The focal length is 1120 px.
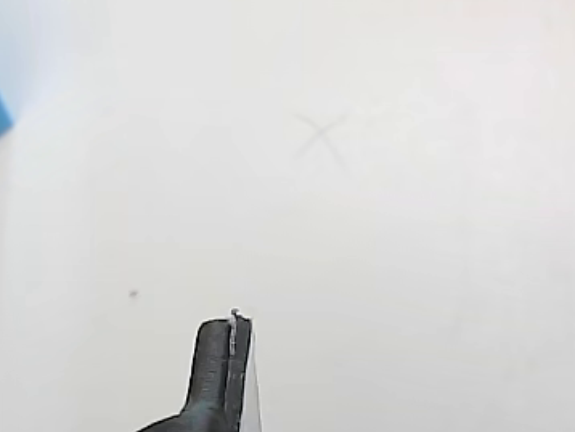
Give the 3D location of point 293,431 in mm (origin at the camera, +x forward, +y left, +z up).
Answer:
(217, -1, -43)

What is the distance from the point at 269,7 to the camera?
250 mm

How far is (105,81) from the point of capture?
0.801 ft

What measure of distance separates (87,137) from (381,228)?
0.07m

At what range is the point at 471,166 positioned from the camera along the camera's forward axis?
0.776 ft

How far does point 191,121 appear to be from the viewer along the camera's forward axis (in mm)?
241

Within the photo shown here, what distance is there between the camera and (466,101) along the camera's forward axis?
9.51 inches

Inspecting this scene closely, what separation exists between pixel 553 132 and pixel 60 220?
0.11 meters

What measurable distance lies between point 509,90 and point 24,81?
0.360ft

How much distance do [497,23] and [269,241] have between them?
74mm

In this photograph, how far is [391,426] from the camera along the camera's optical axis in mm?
217

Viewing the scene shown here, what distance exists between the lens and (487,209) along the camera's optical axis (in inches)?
9.17

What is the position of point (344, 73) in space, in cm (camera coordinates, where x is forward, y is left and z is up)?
(24.4, -1.3, 3.2)

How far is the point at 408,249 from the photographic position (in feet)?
0.76

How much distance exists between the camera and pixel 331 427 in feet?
0.71

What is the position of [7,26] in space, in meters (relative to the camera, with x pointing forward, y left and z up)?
(0.249, 0.067, 0.044)

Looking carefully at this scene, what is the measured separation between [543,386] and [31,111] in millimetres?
126

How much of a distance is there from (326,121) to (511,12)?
2.02 inches
